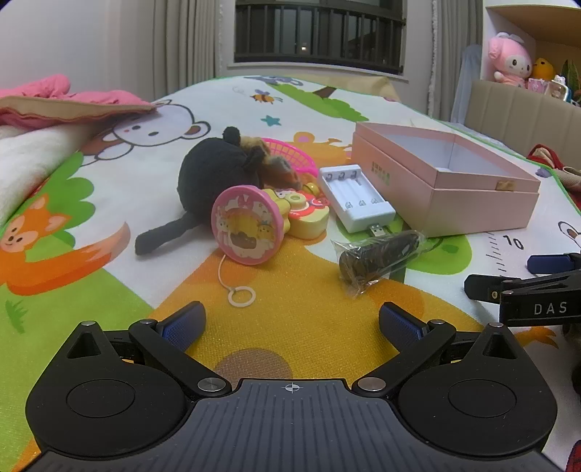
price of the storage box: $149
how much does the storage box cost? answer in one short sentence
the storage box costs $149.
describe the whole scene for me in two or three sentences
a bed with a colorful cartoon-print sheet has a pile of small items on it, including a pink round thing with a string, a white device and something dark in clear plastic. an open pinkish box sits beside them, with black gripper parts in the foreground. behind the bed there are grey curtains, a barred window and a pink plush toy up on the right.
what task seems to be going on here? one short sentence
it looks like small items on the bed are being picked up, maybe to go in the open box.
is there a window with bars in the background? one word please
yes
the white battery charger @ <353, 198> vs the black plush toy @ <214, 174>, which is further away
white battery charger
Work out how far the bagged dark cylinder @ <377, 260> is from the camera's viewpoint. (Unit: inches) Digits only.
6.7
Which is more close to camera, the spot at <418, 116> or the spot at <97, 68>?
spot at <418, 116>
